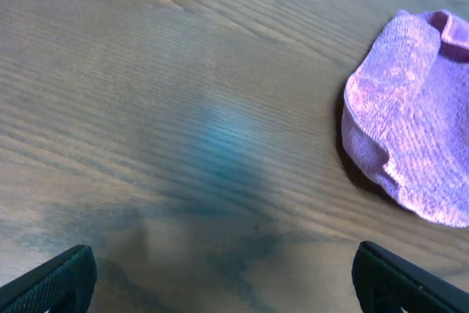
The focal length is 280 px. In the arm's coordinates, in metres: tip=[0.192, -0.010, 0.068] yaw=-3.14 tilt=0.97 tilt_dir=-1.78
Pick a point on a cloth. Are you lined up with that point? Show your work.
Cloth: pixel (419, 121)
Where the gripper would land if lowered vertically: (176, 275)
Error right in the image ≈ 0.231 m
Error up in the image ≈ 0.150 m
Image right, in the arm's axes = (cos(yaw), sin(yaw)) = (cos(-3.14), sin(-3.14)) = (-1.000, -0.002)
Image up, in the arm's axes = (-sin(yaw), cos(yaw)) = (0.002, -1.000)
Move = error right × image right + error up × image up = 0.231 × (-1.000, -0.002) + 0.150 × (0.002, -1.000) = (-0.231, -0.150) m
New position = tip + move = (0.192, -0.010) + (-0.231, -0.150) = (-0.039, -0.160) m
Distance to move = √((-0.231)² + (-0.150)²) = 0.275 m
Lined up (within 0.02 m)? 0.275 ≥ 0.02, so no
